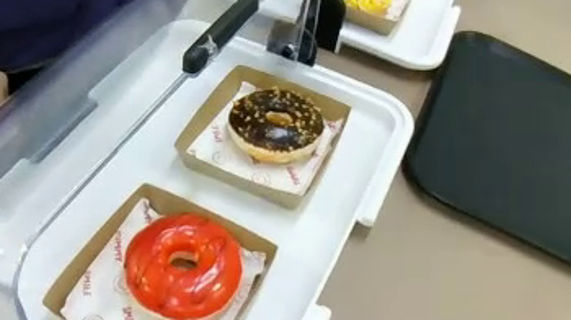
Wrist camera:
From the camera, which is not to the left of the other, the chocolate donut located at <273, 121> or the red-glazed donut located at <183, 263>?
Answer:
The chocolate donut.
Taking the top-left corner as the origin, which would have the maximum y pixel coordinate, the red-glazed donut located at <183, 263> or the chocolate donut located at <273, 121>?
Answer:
The red-glazed donut.
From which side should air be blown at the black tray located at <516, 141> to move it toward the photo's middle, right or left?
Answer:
Right.
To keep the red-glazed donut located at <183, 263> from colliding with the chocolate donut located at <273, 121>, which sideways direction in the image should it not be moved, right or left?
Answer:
Right.
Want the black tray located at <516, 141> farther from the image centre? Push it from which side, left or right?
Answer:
Left.
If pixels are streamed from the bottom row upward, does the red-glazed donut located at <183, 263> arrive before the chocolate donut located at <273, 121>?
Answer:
Yes.
